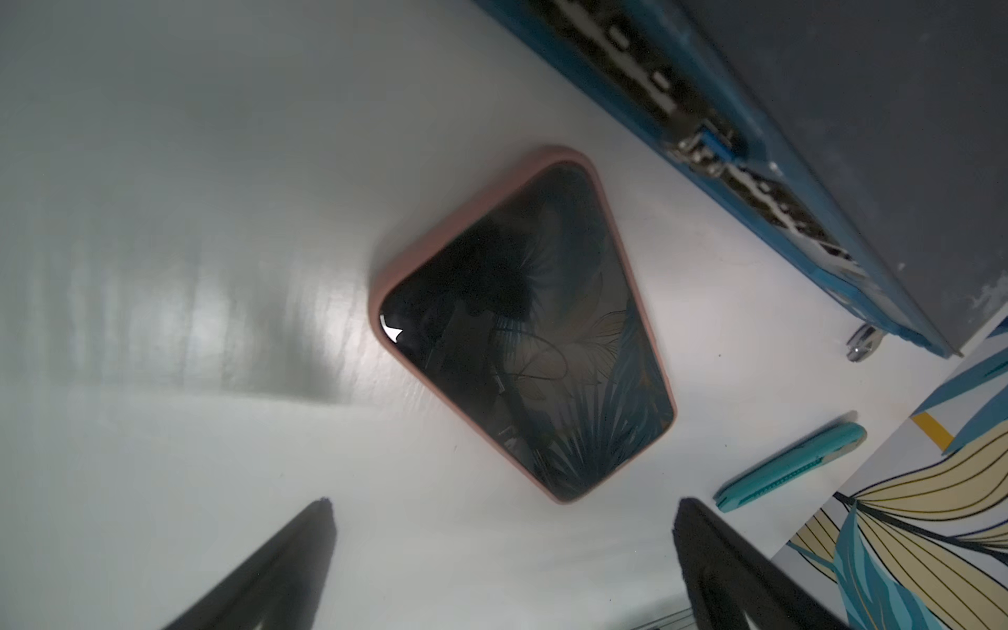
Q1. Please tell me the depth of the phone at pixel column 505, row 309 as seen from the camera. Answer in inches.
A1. 4 inches.

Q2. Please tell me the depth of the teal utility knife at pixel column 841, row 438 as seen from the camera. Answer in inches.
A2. 11 inches.

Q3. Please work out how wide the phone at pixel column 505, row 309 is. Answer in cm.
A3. 7 centimetres.

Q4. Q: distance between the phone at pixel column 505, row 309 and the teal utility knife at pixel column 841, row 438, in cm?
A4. 34 centimetres.

